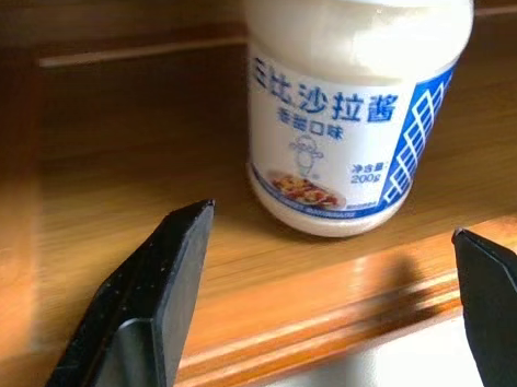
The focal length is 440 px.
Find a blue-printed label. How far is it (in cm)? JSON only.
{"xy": [336, 148], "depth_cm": 10.6}
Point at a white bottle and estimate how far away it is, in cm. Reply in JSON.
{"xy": [358, 20], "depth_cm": 8.2}
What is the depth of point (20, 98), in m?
0.181
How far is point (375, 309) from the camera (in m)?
0.123
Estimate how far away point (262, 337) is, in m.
0.116
